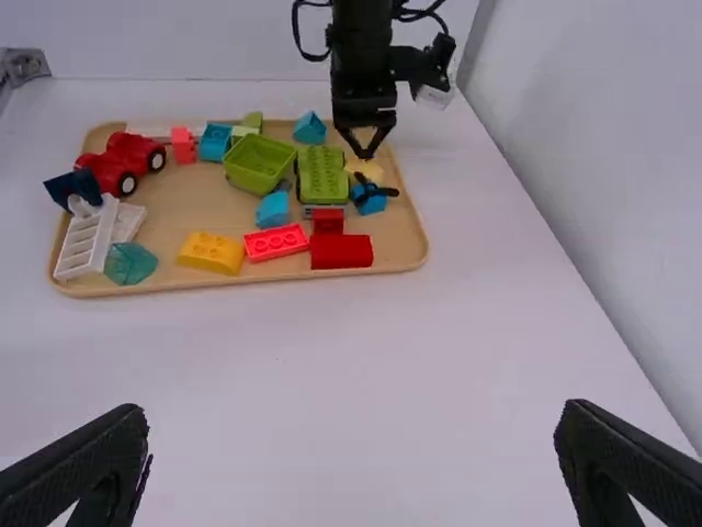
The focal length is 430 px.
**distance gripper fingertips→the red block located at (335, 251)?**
Around 35.1 cm to the red block located at (335, 251).

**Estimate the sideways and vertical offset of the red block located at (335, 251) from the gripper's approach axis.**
The alignment correction needed for the red block located at (335, 251) in the tool frame is 2.0 cm left and 10.5 cm down.

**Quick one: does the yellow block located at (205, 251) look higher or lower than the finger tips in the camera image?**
The yellow block located at (205, 251) is higher in the camera image.

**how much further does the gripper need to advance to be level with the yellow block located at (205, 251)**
31.2 cm or so.

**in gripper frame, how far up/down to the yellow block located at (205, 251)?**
In the gripper's own frame, the vertical correction needed to align with the yellow block located at (205, 251) is 9.5 cm down.

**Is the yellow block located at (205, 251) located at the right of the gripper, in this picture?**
no

